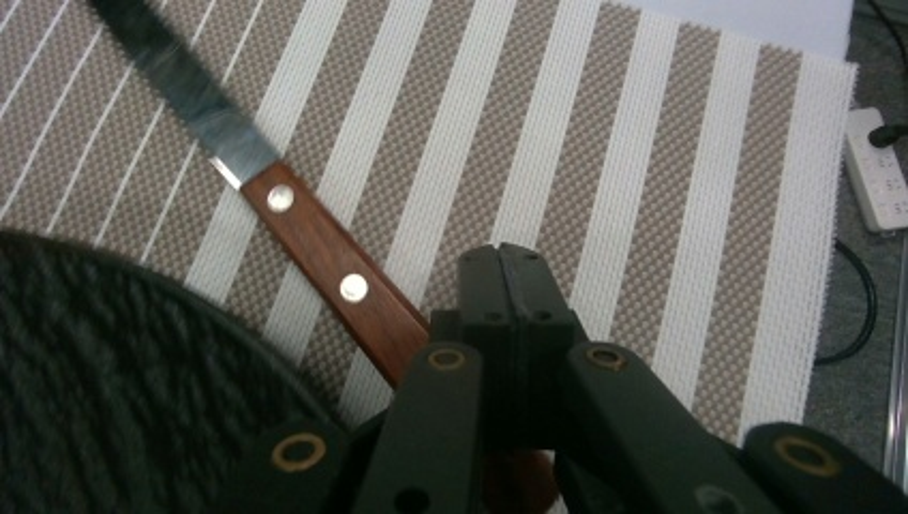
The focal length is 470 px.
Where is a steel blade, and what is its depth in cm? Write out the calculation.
Location: (187, 91)
Opposite edges: (162, 97), (201, 66)
Size in the image = √((201 - 162)² + (97 - 66)²) = 50 px
True size ≈ 1.3 cm
Distance from the camera = focal length · true size / size in the image = 470 · 1.3 / 50 = 12.2 cm
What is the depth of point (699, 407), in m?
0.107
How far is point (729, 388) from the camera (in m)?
0.108
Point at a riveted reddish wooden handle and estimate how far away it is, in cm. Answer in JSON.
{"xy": [330, 275], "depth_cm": 9.0}
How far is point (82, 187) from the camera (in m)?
0.116
